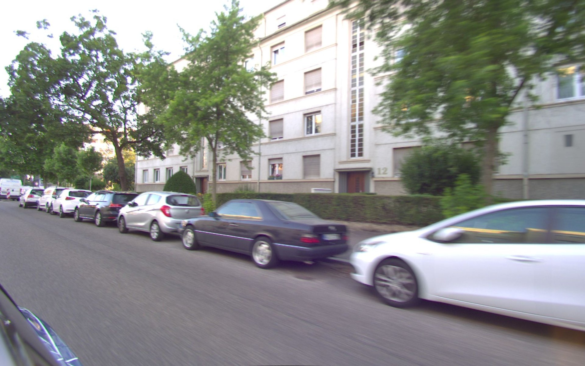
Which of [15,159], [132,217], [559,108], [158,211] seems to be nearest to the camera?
[158,211]

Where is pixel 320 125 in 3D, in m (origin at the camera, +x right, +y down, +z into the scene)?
(2.74, -4.52, 25.13)

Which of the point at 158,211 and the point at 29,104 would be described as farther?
the point at 29,104

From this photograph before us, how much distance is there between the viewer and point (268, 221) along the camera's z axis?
605 centimetres

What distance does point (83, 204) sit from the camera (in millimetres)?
13446

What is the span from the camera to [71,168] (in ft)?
115

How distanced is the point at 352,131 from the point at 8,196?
38050 mm

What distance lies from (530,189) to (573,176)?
1.49 m

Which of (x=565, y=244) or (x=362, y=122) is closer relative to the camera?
(x=565, y=244)

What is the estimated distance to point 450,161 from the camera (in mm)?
10816

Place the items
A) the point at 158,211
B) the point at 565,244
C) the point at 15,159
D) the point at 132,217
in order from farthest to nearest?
1. the point at 15,159
2. the point at 132,217
3. the point at 158,211
4. the point at 565,244

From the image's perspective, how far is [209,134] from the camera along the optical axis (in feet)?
45.7

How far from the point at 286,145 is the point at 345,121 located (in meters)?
5.09

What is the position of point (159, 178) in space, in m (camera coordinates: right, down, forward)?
(-15.58, -0.44, 36.81)

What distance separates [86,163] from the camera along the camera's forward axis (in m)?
29.2

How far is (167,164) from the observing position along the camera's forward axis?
1402 inches

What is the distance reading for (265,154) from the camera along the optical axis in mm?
24794

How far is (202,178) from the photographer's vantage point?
31659 millimetres

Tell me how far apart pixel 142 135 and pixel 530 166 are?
26276 millimetres

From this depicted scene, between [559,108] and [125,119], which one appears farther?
[125,119]

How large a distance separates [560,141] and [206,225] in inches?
599

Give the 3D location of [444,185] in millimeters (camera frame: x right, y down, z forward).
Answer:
(5750, 118, 11203)

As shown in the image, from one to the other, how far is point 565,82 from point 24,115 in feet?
89.4
